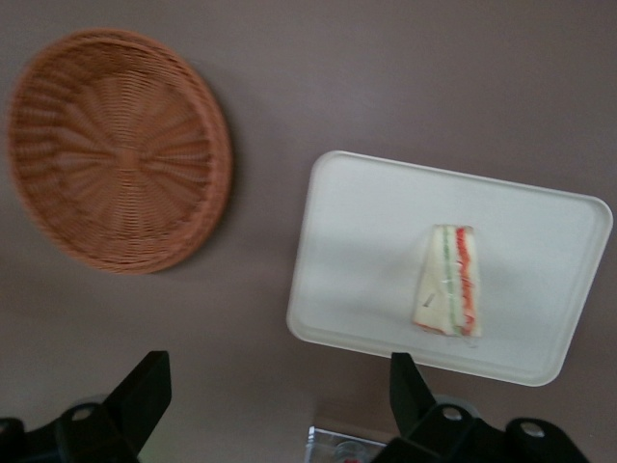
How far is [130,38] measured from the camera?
0.420 m

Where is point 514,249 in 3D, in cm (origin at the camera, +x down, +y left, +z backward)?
(1.7, -26.2, -48.0)

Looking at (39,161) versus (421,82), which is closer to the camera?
(421,82)

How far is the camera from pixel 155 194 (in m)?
0.499

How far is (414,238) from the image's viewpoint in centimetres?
49.0

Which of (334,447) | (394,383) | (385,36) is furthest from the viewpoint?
(334,447)

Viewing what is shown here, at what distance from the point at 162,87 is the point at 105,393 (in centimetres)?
47.3

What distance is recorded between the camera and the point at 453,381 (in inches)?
20.70

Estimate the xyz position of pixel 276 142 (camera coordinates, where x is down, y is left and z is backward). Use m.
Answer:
(-0.121, 0.045, -0.482)

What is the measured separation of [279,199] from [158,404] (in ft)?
1.235

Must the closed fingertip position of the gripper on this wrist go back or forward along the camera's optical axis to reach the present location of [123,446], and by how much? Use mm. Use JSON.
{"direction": "back", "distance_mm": 78}

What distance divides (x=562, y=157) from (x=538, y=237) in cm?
10.1

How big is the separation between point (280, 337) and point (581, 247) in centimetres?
41.5

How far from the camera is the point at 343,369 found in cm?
53.9

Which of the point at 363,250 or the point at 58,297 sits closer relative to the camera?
the point at 363,250

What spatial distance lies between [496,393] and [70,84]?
701mm

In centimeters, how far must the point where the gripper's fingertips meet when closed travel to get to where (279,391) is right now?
43.3

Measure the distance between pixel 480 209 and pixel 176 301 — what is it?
0.436m

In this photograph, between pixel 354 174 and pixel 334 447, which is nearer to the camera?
pixel 354 174

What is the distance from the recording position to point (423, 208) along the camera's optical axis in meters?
0.480

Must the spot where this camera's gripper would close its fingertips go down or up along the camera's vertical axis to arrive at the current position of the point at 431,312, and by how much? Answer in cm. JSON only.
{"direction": "down", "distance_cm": 5.0}

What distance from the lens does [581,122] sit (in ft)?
1.450

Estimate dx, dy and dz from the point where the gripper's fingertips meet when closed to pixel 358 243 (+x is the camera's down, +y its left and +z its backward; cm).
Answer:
(-4.3, -7.5, -33.4)

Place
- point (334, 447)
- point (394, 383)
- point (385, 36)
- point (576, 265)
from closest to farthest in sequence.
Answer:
point (394, 383) → point (385, 36) → point (576, 265) → point (334, 447)

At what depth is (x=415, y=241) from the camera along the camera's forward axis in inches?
19.29

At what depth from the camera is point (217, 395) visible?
22.40 inches

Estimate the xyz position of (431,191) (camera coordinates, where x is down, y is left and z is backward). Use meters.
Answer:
(-0.057, -0.153, -0.475)
